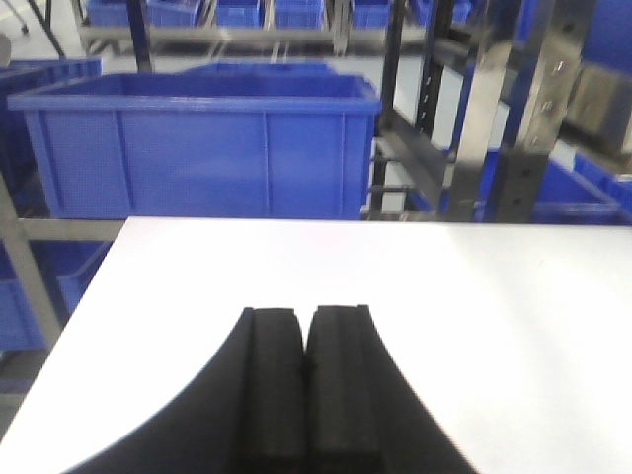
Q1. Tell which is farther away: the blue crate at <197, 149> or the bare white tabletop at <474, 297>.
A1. the blue crate

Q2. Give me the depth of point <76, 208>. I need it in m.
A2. 0.68 metres

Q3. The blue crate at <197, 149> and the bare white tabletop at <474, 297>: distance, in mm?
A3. 377 millimetres

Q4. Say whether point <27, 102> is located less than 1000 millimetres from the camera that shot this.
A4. yes

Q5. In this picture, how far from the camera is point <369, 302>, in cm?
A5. 47 centimetres

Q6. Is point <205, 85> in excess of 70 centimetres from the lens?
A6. yes

